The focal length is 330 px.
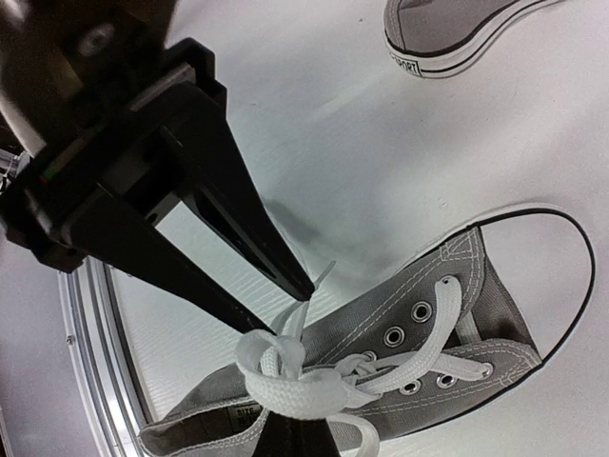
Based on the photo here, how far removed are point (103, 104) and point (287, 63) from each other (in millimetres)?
199

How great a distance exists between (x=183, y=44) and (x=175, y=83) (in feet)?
0.052

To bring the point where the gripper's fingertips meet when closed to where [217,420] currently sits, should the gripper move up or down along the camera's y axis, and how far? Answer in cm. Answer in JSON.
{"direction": "down", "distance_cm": 5.4}

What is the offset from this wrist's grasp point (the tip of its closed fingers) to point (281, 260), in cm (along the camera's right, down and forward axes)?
(-0.8, -4.0, 1.9)

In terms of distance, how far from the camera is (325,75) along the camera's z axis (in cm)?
23.7

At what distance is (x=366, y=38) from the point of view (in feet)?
0.752

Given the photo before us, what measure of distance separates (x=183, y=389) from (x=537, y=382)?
246 mm

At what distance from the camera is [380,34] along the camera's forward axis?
225 mm

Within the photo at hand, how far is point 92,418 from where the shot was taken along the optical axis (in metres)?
0.249

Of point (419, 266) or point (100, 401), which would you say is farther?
point (100, 401)

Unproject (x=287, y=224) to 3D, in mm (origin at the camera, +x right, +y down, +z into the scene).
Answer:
(-7, -3, 221)

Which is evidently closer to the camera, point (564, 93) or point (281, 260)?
point (281, 260)

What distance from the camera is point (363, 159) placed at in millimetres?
208

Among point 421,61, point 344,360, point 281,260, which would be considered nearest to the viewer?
point 281,260

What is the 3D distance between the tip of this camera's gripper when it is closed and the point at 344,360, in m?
0.047

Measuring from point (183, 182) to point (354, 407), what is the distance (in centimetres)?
12.1

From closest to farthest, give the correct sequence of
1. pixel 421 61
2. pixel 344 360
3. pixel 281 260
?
1. pixel 281 260
2. pixel 344 360
3. pixel 421 61

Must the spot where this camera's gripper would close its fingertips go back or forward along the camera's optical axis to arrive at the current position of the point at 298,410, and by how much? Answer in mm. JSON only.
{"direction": "back", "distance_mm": 18}

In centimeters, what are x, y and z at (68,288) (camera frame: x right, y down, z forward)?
(-25.8, 6.6, 30.5)

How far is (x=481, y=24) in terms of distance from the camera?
0.530ft

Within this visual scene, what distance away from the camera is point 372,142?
208 millimetres

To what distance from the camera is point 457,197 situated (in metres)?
0.177

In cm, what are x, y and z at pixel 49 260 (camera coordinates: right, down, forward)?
(-9.8, 1.2, 10.4)

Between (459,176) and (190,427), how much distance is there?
0.212m

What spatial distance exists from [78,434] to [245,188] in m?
0.373

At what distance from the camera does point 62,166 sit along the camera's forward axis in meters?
0.085

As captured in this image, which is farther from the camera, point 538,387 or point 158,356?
point 158,356
